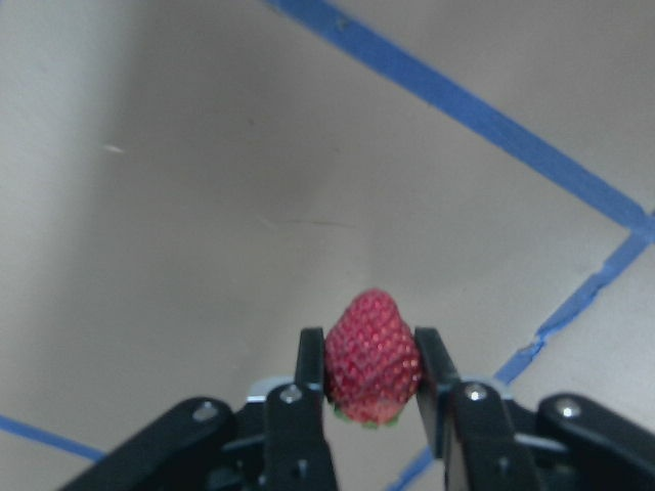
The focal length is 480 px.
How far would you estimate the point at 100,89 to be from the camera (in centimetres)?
18.3

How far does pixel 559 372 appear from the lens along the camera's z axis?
240mm

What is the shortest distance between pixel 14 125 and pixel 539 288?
0.233 m

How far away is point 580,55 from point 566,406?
0.131 m

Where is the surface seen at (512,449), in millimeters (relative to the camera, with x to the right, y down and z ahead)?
(31, 37, 85)

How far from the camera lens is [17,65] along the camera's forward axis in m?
0.179

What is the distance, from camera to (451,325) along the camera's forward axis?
0.749 ft

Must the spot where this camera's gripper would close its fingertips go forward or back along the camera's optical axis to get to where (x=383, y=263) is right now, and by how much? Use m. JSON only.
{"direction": "forward", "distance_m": 0.055}

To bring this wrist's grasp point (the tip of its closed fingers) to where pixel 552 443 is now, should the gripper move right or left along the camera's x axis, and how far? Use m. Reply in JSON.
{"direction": "right", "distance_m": 0.034}

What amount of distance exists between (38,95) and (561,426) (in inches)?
8.13

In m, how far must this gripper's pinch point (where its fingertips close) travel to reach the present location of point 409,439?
0.128

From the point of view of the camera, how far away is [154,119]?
0.615 feet

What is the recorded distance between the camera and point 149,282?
8.73 inches

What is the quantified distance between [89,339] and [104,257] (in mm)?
50

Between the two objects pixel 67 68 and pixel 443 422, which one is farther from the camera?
pixel 67 68

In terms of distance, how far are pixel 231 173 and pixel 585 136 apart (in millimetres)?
142

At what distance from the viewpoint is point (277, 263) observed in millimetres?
215

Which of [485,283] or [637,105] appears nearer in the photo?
[637,105]

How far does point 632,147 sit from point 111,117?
0.206 metres

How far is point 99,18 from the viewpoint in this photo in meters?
0.172

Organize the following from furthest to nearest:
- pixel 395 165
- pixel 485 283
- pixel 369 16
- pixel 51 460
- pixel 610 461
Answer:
pixel 51 460 → pixel 485 283 → pixel 395 165 → pixel 369 16 → pixel 610 461

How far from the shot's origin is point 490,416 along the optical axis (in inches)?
4.04

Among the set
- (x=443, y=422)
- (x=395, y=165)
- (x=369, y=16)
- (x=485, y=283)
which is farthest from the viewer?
(x=485, y=283)

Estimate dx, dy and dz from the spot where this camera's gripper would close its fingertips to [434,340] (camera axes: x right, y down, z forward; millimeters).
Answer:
(19, -9, -14)

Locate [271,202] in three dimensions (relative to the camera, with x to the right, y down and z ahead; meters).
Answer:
(-0.027, -0.018, 0.202)

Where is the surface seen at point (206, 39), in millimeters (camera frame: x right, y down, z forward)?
(-47, -75, 174)

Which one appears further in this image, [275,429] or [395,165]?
[395,165]
